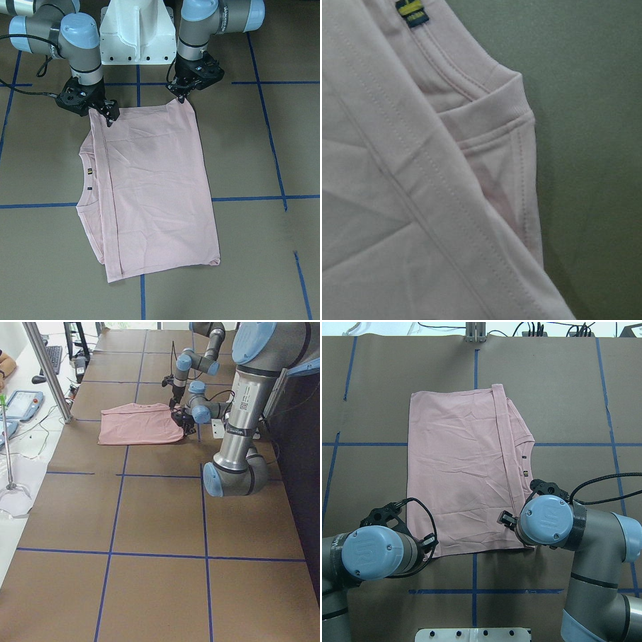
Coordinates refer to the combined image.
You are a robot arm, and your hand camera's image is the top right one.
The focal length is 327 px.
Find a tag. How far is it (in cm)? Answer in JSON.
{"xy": [412, 12], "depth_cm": 16.5}
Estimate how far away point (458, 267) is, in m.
0.150
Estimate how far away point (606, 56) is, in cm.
16.2
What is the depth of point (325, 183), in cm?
15.7
